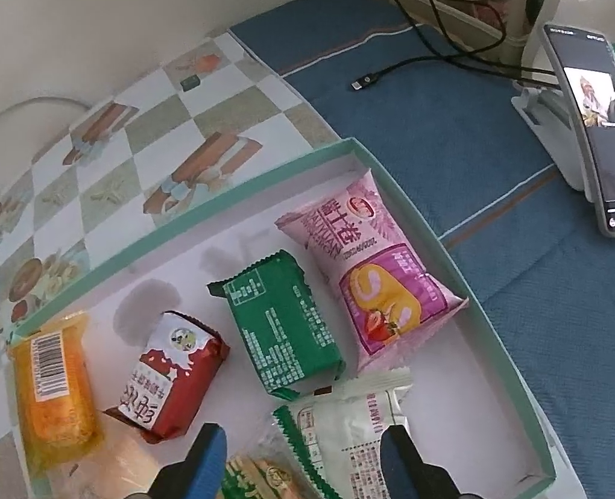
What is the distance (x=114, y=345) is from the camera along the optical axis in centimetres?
22.4

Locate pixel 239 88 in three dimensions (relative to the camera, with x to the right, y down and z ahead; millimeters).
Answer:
(-63, -159, 333)

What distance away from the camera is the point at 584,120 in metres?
0.193

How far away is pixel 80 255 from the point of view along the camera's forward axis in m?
0.274

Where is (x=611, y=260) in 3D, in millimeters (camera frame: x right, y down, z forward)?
(210, -7, 195)

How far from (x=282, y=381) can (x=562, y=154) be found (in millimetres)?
265

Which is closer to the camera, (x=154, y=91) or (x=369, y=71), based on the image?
(x=369, y=71)

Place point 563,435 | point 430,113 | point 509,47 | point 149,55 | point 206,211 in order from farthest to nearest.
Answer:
point 149,55 → point 509,47 → point 430,113 → point 206,211 → point 563,435

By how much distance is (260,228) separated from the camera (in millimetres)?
246

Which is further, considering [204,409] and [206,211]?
[206,211]

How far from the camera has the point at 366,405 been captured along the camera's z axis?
0.527ft

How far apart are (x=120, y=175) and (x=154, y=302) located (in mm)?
148

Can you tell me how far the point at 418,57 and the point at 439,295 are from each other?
0.265 m

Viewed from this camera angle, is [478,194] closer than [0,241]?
Yes

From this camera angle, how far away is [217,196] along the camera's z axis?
0.230m

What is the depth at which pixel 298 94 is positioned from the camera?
0.313m

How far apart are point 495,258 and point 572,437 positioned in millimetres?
118

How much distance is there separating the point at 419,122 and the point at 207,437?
0.266 m

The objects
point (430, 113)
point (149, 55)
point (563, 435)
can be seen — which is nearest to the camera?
point (563, 435)

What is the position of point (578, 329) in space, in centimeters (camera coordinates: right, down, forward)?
(16.6, 3.9, 17.9)

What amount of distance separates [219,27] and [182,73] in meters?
0.109

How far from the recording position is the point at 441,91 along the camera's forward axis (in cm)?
29.0

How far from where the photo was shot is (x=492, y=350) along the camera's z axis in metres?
0.165
